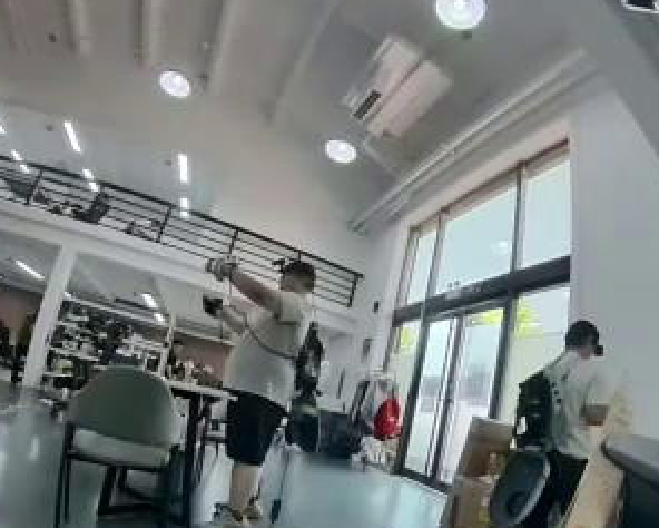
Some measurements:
The photo places the hall located at [266, 390] at a depth of 175 centimetres.
The nearer to the camera, of the point at [495, 134] and the point at [330, 471], is the point at [330, 471].
In this image, the depth of the point at [459, 152] is roughly 500 centimetres.
The camera is separated from the point at [386, 433] by 397 centimetres.
Comparing the point at [464, 290] with the point at [114, 241], the object at greater depth is the point at [114, 241].
The distance between the lens and the point at [437, 288] is 513 centimetres.
